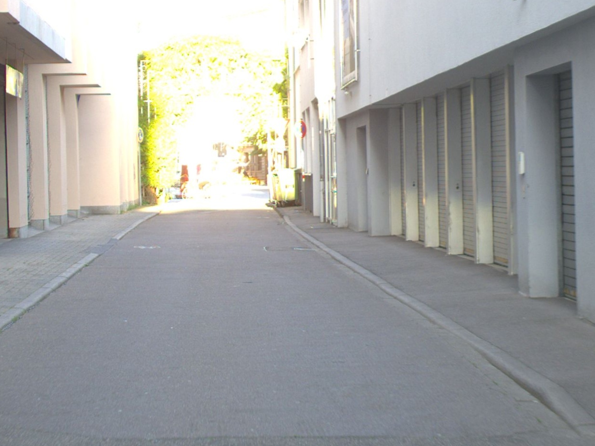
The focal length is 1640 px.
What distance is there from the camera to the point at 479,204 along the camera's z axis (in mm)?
25634

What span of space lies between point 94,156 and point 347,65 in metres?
10.5

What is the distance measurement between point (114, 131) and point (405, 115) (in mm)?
20391

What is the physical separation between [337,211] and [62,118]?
757cm

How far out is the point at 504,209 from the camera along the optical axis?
2298 centimetres

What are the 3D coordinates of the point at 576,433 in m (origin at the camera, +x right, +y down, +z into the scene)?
(1.63, 1.23, 9.62)

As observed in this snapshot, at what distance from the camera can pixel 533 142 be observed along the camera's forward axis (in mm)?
20291

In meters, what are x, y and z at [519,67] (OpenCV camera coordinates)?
(2.76, -1.93, 20.43)

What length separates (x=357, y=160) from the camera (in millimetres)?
39282

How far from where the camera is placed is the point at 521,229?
20338 millimetres

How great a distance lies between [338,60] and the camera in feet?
141

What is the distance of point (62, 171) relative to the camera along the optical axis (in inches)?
1524

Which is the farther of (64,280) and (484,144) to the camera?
(484,144)

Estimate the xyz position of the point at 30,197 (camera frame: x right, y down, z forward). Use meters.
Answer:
(-5.39, -0.52, 33.27)

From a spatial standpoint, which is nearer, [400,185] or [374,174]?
[400,185]

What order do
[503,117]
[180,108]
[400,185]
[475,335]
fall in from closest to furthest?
1. [475,335]
2. [503,117]
3. [400,185]
4. [180,108]

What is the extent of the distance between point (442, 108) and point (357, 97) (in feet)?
30.8

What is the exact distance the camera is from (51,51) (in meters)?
31.6

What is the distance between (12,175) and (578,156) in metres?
18.3

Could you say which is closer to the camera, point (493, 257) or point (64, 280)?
point (64, 280)

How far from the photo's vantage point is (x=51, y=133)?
38.4 m

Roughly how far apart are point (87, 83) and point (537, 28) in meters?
27.9

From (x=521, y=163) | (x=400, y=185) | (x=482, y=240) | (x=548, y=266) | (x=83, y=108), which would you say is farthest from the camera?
(x=83, y=108)
